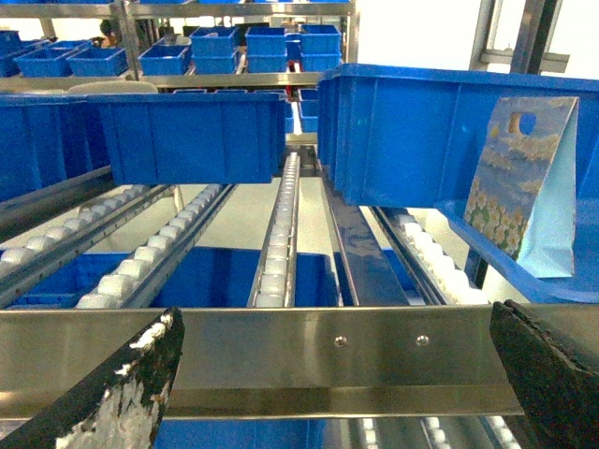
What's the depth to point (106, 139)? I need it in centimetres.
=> 68.8 cm.
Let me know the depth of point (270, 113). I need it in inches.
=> 27.4 in.
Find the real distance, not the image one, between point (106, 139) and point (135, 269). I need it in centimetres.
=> 42.1 cm.
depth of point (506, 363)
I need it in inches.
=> 3.8 in.
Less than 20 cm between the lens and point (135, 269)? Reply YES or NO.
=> NO.
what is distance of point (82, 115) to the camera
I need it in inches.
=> 27.2 in.
